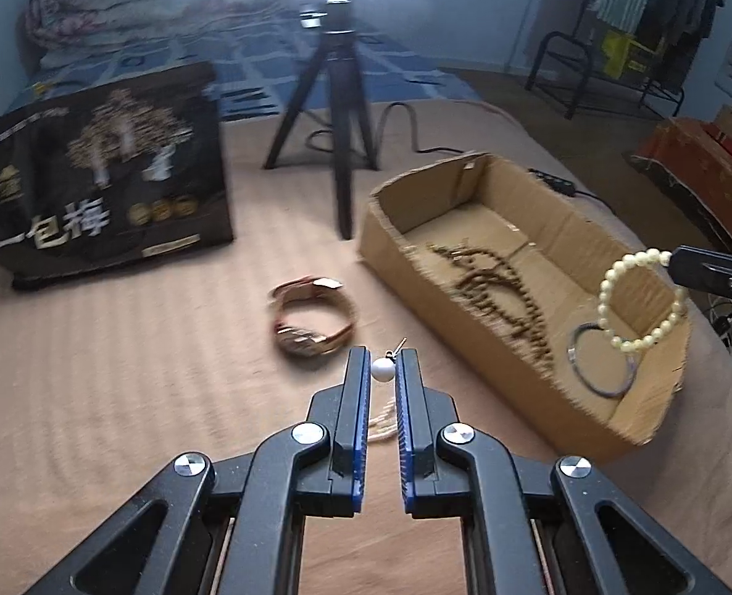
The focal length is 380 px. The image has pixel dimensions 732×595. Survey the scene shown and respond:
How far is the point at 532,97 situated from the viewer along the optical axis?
5.271 feet

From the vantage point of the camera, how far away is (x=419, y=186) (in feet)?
1.011

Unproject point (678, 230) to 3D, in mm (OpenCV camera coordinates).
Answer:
(1190, -223, 1072)

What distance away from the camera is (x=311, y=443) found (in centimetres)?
7.8

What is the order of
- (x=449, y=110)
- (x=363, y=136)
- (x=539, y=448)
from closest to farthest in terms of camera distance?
(x=539, y=448)
(x=363, y=136)
(x=449, y=110)

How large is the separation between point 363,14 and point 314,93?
3.784ft

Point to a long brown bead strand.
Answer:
[495, 298]

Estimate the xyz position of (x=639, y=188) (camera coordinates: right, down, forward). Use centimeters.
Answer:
(111.1, -41.6, 120.5)

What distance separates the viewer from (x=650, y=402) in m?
0.205

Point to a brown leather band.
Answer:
[313,323]

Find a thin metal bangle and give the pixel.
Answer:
(603, 360)

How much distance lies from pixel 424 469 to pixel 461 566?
16.7cm

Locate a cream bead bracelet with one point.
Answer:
(640, 298)

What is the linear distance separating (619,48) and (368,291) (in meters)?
2.161

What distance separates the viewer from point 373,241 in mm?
279

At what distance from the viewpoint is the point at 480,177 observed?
14.19 inches

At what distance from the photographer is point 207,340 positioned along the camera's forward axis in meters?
0.251

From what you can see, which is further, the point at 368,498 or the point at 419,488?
the point at 368,498

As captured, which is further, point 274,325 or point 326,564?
point 274,325

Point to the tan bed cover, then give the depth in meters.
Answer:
[69, 398], 0.200 meters

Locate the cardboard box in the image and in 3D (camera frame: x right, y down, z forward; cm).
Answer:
[508, 218], at (14.5, -7.8, 36.1)

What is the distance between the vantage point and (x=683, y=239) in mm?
1041

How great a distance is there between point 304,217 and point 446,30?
1.728 m
